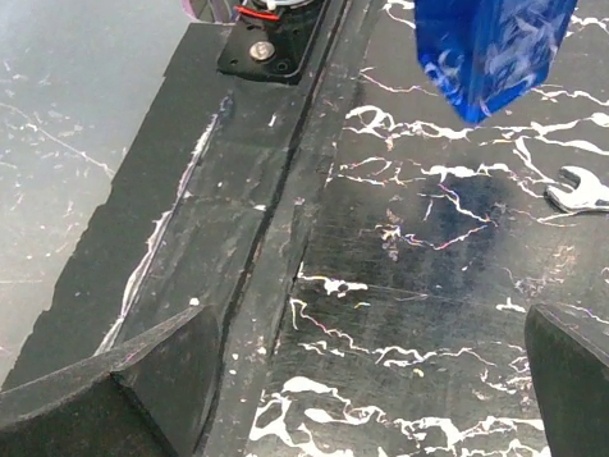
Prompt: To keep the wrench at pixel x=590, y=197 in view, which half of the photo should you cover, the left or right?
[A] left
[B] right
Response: [A] left

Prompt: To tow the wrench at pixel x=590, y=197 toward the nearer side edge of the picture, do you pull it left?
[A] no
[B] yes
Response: [A] no

